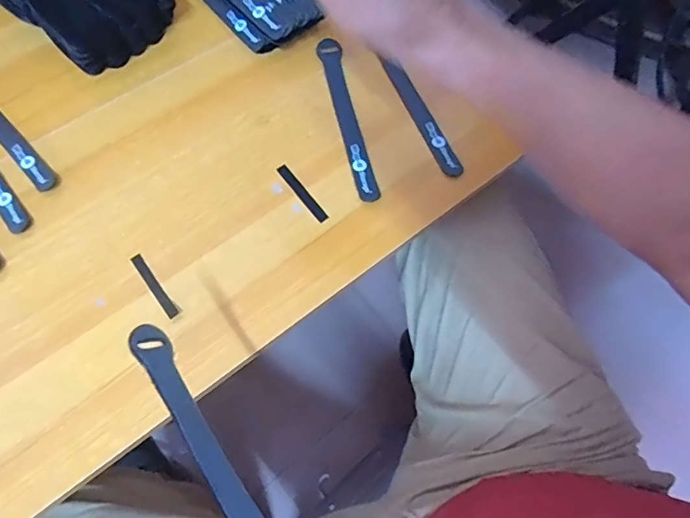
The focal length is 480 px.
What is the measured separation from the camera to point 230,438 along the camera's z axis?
2.666ft

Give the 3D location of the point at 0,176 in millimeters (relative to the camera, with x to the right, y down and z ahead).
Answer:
(-323, -77, 433)

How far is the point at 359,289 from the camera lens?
3.132ft

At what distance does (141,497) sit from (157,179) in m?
0.28

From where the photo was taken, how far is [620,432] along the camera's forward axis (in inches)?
17.18

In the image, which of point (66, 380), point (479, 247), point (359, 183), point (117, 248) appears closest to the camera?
point (66, 380)

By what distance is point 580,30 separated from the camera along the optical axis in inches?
52.45

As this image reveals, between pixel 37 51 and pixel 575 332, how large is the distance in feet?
2.02

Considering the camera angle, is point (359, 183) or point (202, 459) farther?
point (359, 183)

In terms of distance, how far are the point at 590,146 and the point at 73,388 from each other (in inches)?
15.95

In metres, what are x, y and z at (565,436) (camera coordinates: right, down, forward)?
(0.192, 0.155, 0.433)

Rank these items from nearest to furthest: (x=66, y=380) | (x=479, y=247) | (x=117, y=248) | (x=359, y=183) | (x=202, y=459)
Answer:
(x=202, y=459), (x=66, y=380), (x=117, y=248), (x=359, y=183), (x=479, y=247)

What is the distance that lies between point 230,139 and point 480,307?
0.30 metres

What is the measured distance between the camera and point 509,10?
1.31m

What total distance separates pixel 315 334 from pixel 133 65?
577 millimetres

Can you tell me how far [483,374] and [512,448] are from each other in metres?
0.07

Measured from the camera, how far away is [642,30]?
118.3 centimetres

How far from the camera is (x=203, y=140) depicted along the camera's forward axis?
465mm

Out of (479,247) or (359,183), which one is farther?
(479,247)

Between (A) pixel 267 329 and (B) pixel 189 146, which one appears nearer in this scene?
(A) pixel 267 329

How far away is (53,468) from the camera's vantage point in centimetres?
33.8

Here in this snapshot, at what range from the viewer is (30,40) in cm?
49.5

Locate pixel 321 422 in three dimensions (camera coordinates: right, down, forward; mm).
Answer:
(-42, 281, 826)
